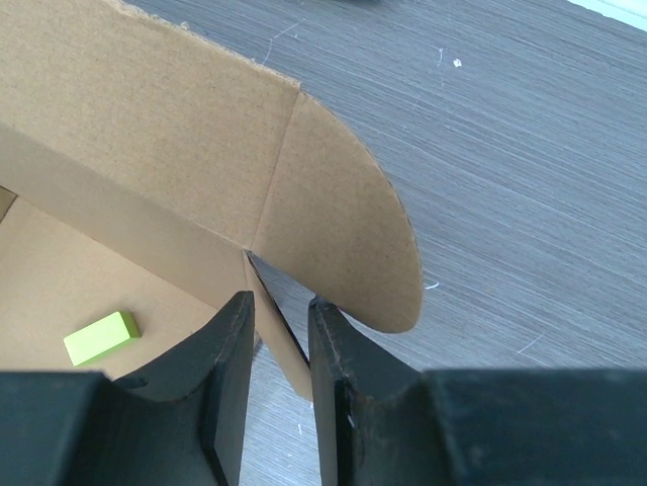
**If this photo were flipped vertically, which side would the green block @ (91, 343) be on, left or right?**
Left

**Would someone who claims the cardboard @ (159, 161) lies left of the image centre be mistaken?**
No

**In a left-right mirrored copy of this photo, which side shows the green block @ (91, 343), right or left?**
Right

